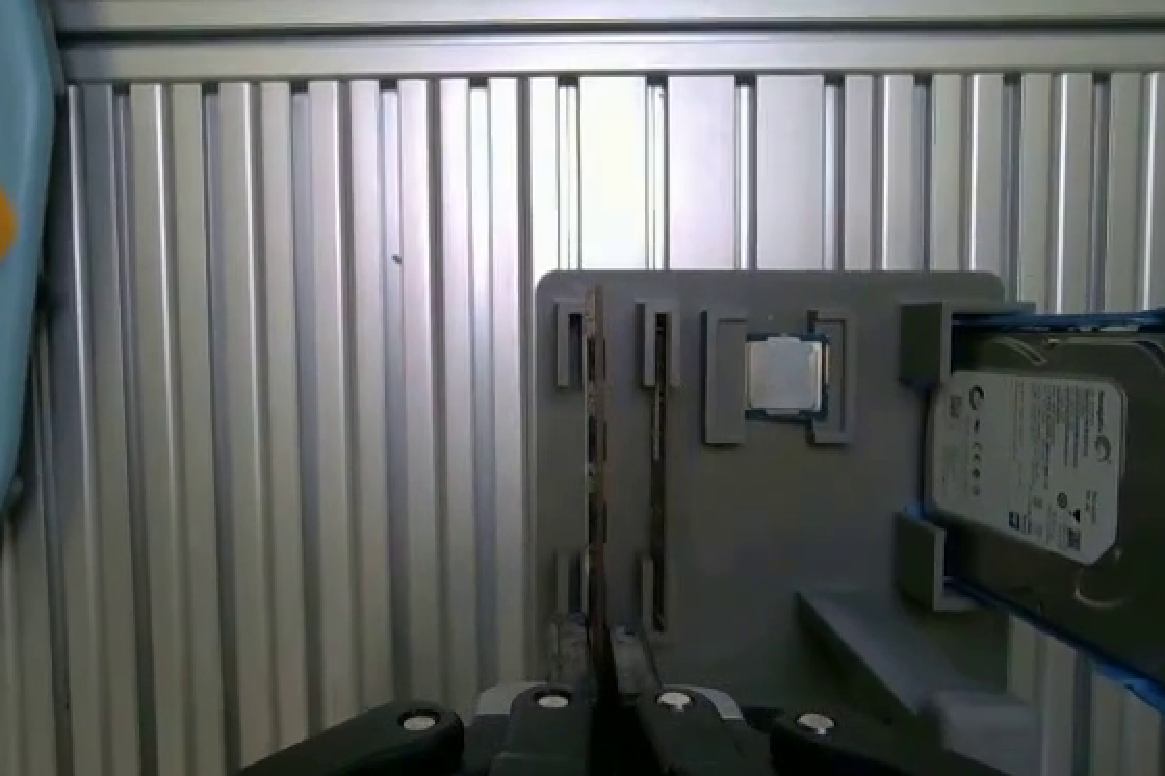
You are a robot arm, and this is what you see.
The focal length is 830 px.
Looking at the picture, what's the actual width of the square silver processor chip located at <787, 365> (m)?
Something like 0.032 m.
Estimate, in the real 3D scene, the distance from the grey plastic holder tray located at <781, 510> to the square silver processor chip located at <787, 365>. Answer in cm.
My estimate is 6.6 cm.
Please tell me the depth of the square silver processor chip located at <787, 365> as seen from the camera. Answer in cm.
Maybe 35.2 cm.
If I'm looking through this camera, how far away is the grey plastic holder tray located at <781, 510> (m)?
The camera is 0.365 m from the grey plastic holder tray located at <781, 510>.
